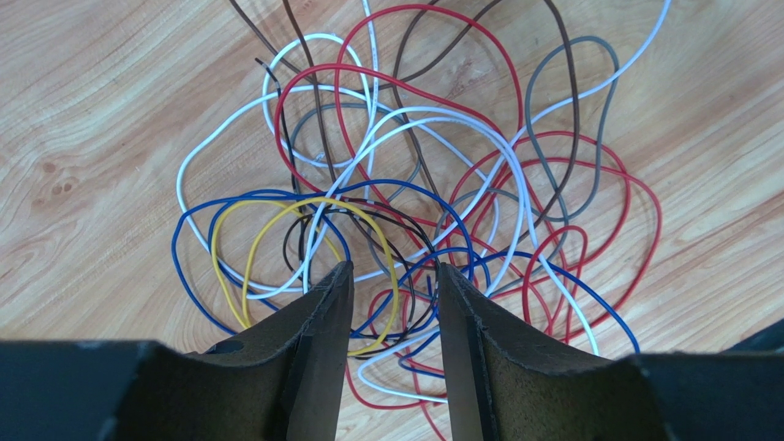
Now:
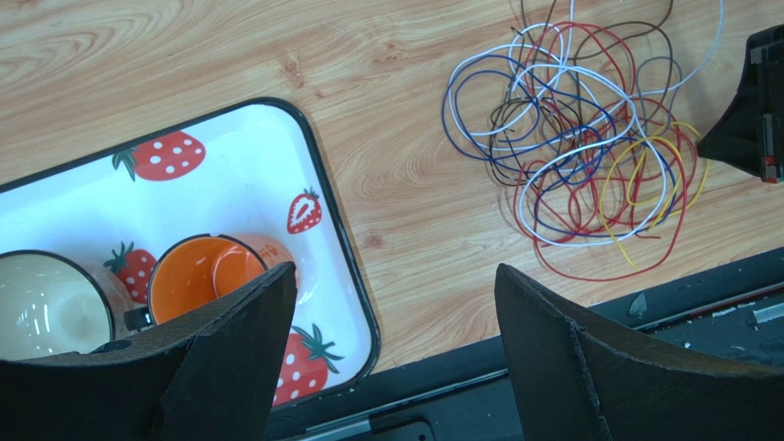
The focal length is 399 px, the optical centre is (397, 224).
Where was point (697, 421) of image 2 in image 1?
on the gripper
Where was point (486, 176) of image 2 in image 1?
hidden
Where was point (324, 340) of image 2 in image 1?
out of view
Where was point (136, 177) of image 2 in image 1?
out of view
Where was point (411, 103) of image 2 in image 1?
[137, 256]
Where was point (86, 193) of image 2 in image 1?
out of view
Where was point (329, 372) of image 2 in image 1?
out of view
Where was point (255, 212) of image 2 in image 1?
out of view
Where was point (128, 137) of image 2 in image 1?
out of view
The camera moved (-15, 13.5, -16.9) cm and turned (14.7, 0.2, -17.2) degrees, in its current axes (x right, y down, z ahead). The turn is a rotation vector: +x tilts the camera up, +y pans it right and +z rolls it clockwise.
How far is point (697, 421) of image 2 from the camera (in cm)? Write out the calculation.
In image 1: it moves with the camera, so can't triangulate
Depth ≈ 5.2 cm
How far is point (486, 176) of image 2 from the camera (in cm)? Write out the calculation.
In image 1: hidden, so can't triangulate
Depth ≈ 35.9 cm
